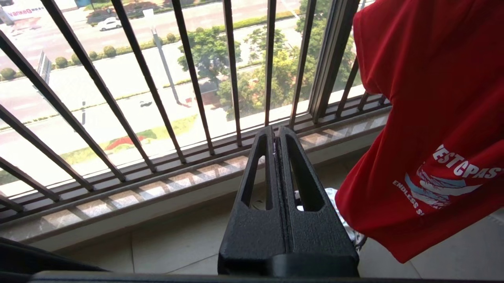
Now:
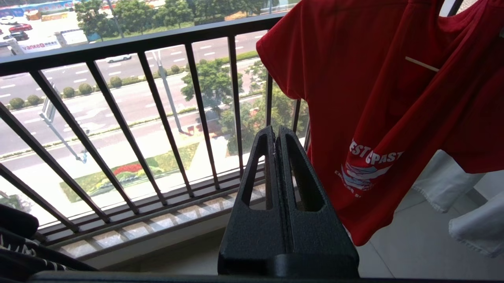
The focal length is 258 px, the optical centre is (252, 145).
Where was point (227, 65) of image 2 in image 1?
[224, 33]
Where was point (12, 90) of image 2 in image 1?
[3, 60]
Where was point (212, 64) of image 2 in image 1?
[209, 32]
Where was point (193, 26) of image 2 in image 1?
out of view
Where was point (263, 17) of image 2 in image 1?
out of view
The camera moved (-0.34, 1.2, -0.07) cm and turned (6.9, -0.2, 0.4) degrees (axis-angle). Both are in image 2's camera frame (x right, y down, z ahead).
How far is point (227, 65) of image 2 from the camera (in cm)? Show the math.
Match in image 1: (224, 33)
Lens distortion: small
Corrected for the turn = (224, 33) rotated by (-6.9, 0.2, -0.4) degrees = (225, 68)
Parallax in y = 68 − 65 = 3 px, too small to triangulate
Depth ≈ 81.2 cm
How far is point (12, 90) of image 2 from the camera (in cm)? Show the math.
Match in image 1: (3, 60)
Lens distortion: small
Corrected for the turn = (3, 60) rotated by (-6.9, 0.2, -0.4) degrees = (12, 95)
Parallax in y = 95 − 90 = 5 px, too small to triangulate
Depth ≈ 64.4 cm
